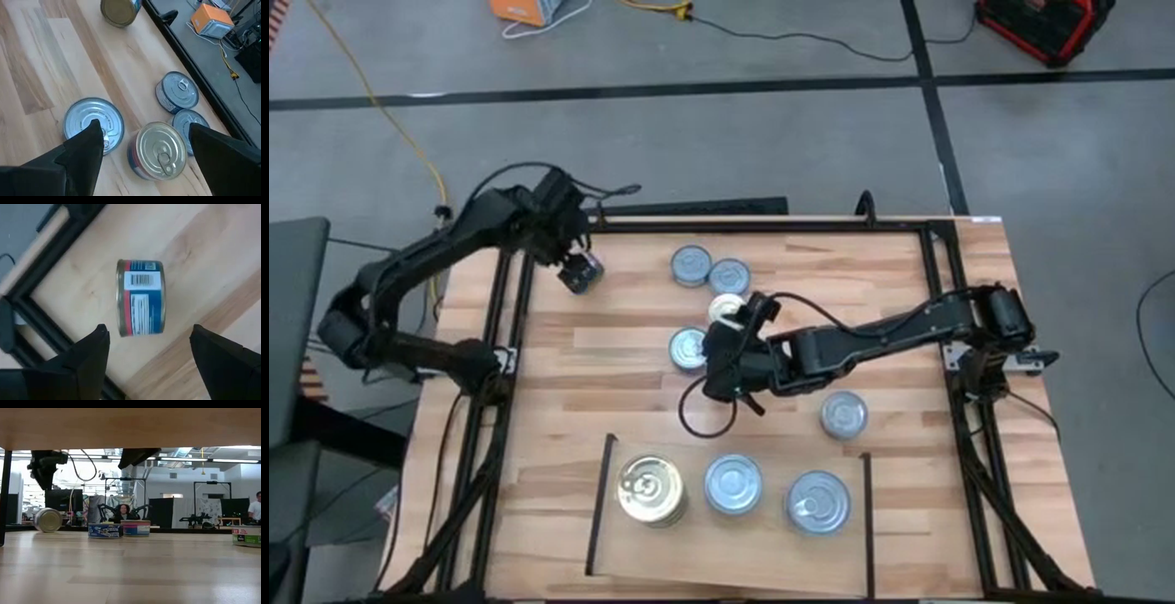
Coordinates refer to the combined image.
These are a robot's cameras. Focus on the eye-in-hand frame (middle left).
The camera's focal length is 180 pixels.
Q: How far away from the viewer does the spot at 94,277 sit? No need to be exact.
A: around 26 centimeters
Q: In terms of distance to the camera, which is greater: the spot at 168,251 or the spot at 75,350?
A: the spot at 168,251
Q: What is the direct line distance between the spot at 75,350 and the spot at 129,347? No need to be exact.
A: around 19 centimeters
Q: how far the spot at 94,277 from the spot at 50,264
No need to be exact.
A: around 6 centimeters
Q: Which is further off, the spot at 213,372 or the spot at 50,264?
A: the spot at 50,264
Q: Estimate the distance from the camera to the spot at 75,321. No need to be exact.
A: around 26 centimeters
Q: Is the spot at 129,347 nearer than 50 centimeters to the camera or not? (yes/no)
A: yes
